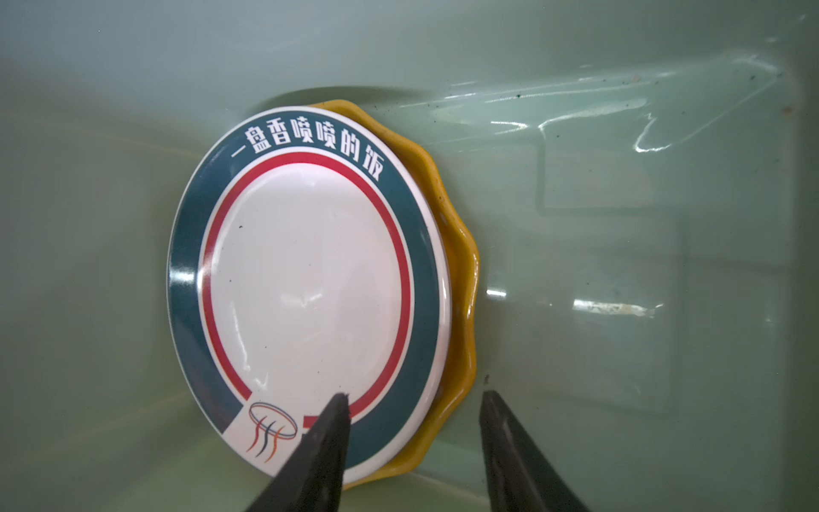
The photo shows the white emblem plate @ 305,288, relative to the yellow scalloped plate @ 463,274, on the left.
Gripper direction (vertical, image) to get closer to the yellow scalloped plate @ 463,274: up.
